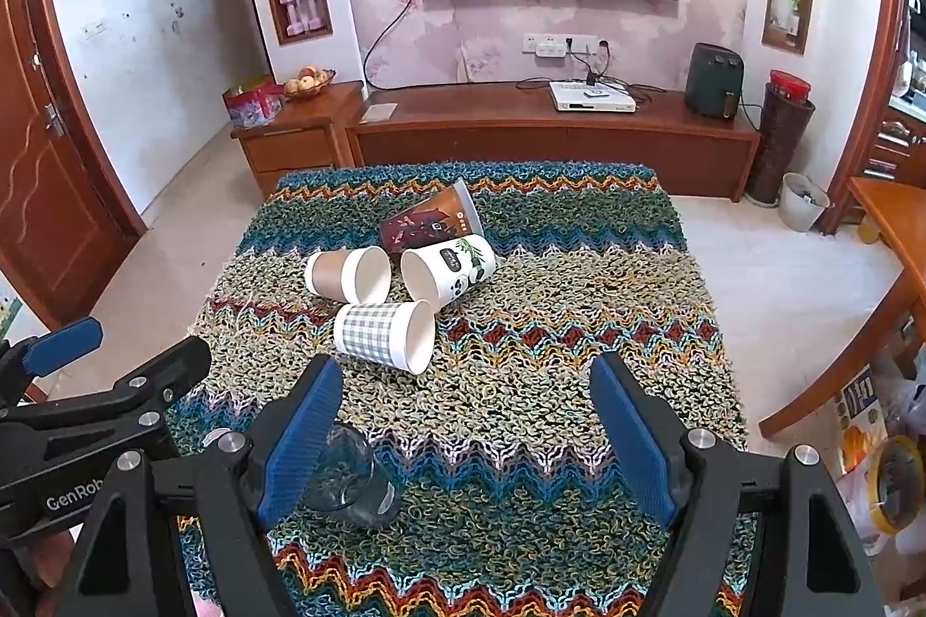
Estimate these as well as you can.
1. How far off is the white paper cup at [384, 333] from whoever took this picture?
About 357 mm.
2. Report the longest visible dimension of the white paper cup at [384, 333].
About 103 mm.
3. will need to grip the white paper cup at [384, 333], how wide is it
About 59 mm.
4. How far is the brown-sleeved paper cup at [449, 214] from where the picture was taken?
About 465 mm.
